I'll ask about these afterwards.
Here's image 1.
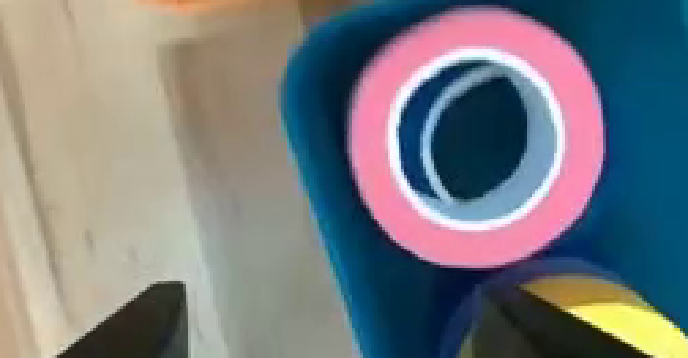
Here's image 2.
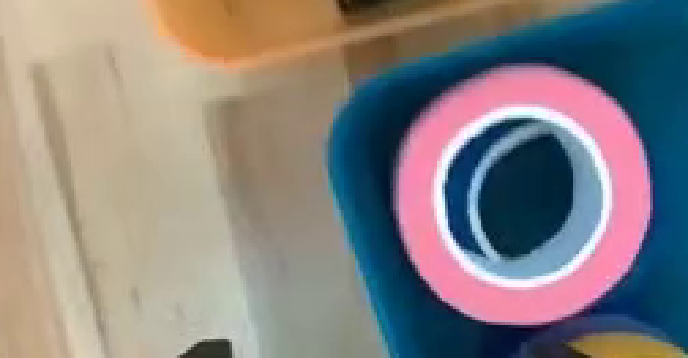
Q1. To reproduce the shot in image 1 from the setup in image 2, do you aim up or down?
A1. Down.

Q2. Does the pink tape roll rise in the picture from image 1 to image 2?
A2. No.

